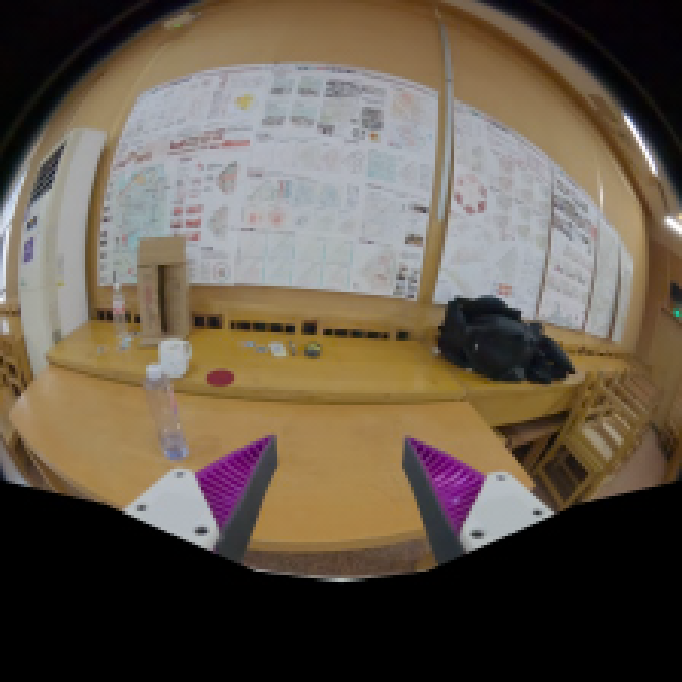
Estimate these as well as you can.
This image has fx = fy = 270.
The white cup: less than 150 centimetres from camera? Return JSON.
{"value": true}

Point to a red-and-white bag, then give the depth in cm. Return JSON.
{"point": null, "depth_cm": null}

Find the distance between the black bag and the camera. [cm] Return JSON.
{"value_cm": 89.5}

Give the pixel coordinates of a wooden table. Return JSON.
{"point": [321, 442]}

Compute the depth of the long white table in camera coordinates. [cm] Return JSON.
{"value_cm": null}

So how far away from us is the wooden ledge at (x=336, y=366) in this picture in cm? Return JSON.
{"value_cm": 92.7}

